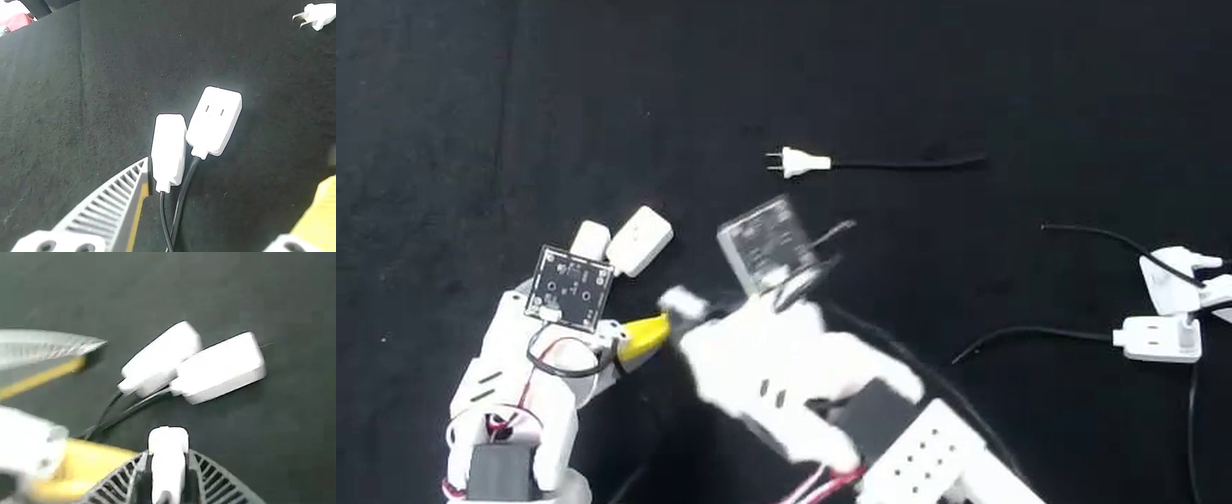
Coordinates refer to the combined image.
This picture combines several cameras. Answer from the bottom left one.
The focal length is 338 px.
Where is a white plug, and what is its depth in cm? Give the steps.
Position in the image: (167, 444)
Endpoints: (151, 469), (186, 469)
Span in pixels = 186 - 151 = 35 px
Physical span ~ 1.2 cm
Distance = focal length * physical span / span in pixels = 338 * 1.2 / 35 = 11.6 cm
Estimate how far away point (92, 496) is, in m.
0.096
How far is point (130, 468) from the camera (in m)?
0.114
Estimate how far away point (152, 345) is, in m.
0.235
